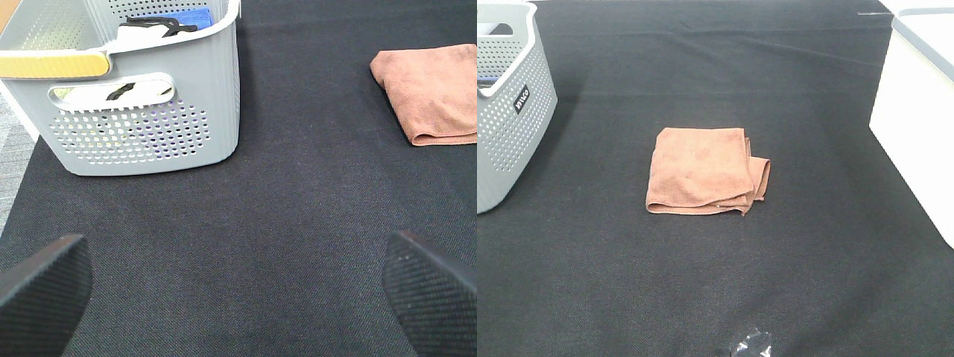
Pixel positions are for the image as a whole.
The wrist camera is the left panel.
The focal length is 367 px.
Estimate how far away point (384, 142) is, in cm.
46.8
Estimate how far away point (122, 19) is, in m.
0.638
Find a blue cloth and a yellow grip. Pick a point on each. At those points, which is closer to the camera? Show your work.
Blue cloth: pixel (186, 16), depth ≈ 62.6 cm
Yellow grip: pixel (56, 63), depth ≈ 32.0 cm
Depths: 32.0 < 62.6
Answer: yellow grip
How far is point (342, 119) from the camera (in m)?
0.499
